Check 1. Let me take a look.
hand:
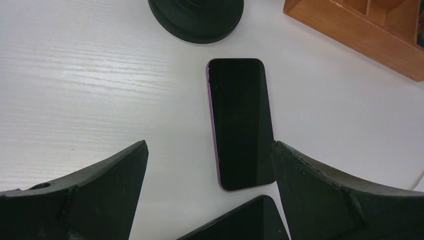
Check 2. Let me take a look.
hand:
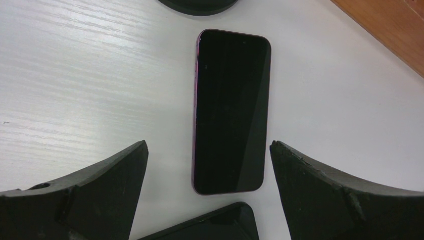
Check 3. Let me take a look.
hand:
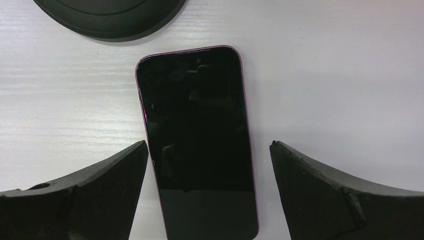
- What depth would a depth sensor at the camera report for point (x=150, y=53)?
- Approx. 6.0 in
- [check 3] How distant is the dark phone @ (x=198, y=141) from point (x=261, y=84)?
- Approx. 2.4 in
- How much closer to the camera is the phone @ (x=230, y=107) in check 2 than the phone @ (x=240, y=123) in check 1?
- 1.8 in
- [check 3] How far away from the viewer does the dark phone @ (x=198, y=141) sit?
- Approx. 6.1 in
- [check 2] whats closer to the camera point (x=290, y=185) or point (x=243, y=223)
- Point (x=290, y=185)
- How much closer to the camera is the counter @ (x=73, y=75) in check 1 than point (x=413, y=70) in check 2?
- 2.8 in
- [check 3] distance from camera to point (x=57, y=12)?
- Approx. 5.3 in
